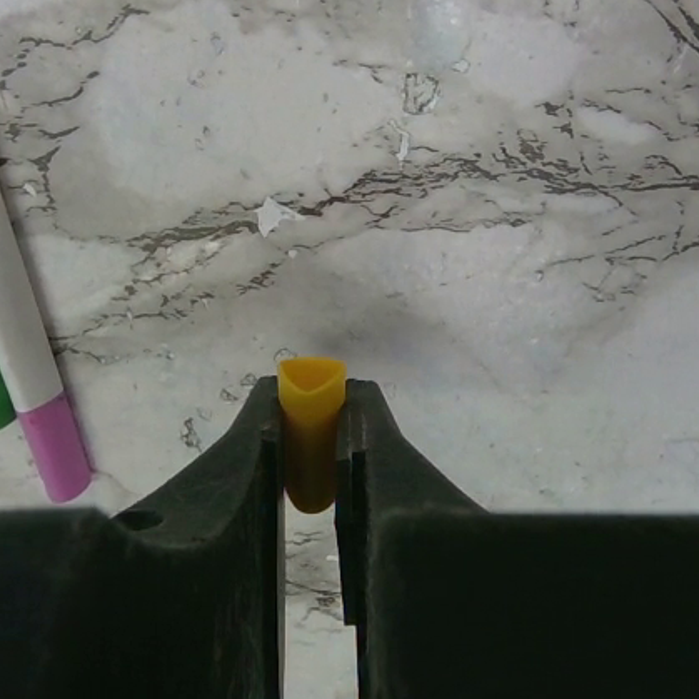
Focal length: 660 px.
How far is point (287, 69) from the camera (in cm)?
14.0
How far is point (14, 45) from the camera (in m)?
0.138
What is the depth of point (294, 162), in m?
0.149
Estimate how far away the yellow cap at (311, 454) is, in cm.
13.6
